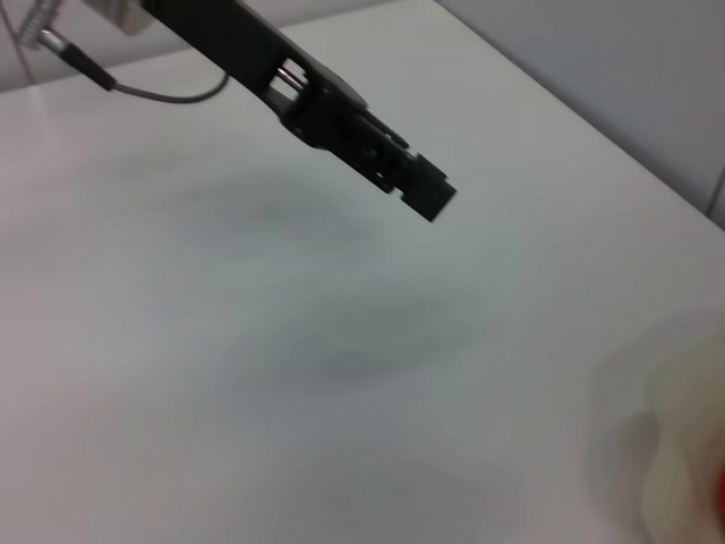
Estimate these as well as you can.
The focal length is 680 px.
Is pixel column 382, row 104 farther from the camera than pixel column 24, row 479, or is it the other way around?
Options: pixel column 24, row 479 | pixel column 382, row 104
pixel column 382, row 104
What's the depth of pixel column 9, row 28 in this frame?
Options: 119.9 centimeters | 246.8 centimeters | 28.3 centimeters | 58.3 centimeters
58.3 centimeters
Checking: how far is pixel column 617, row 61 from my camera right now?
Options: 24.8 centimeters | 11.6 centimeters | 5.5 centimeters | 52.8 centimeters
52.8 centimeters
